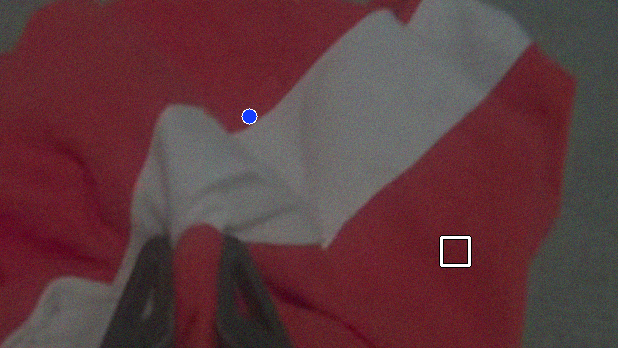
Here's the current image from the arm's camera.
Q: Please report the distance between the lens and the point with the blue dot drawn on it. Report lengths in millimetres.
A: 145
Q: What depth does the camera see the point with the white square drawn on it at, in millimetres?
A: 135
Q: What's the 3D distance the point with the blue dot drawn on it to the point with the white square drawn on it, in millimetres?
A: 62
